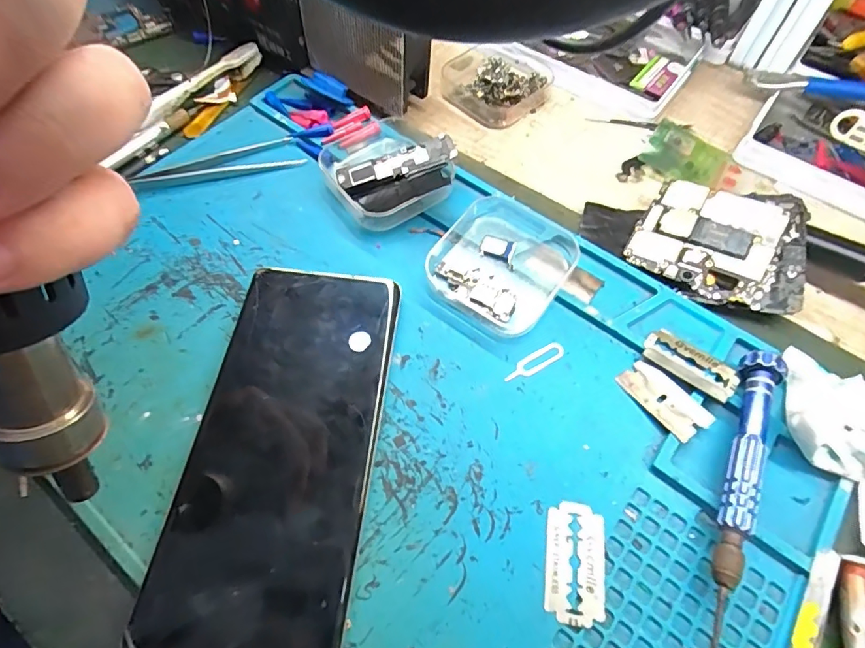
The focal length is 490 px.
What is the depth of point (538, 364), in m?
0.230
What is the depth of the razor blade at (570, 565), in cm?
18.9
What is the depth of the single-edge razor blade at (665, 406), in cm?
22.1
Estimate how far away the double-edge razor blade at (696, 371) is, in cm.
22.8
